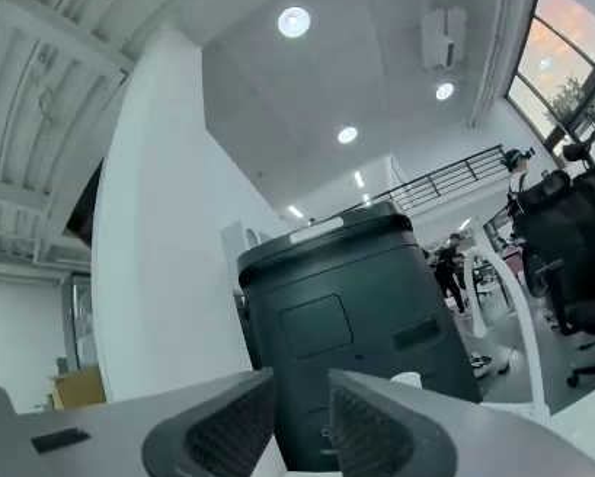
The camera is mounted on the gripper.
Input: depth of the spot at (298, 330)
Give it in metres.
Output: I'd estimate 0.496 metres.
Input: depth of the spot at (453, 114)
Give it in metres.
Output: I'd estimate 4.768 metres.
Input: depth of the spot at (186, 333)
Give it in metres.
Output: I'd estimate 0.351 metres.
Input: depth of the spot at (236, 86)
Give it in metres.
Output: I'd estimate 3.820 metres.
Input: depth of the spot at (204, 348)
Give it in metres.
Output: I'd estimate 0.369 metres.
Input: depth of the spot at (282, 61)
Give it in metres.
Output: I'd estimate 3.688 metres.
